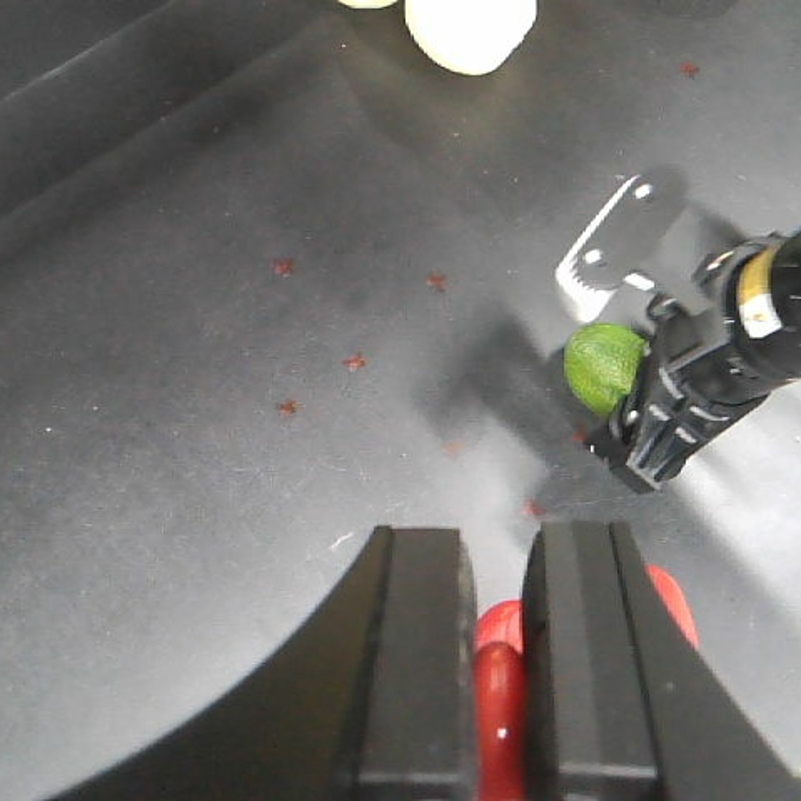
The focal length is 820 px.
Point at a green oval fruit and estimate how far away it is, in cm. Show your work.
Position in the image: (606, 351)
Edge pixels: (574, 392), (631, 331)
Span in pixels = sqrt((631 - 574)^2 + (392 - 331)^2) = 83 px
Actual span: about 4.8 cm
Distance = focal length * actual span / span in pixels = 820 * 4.8 / 83 = 47.4 cm
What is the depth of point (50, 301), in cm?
49.3
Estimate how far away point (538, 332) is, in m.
0.517
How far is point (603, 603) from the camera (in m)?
0.093
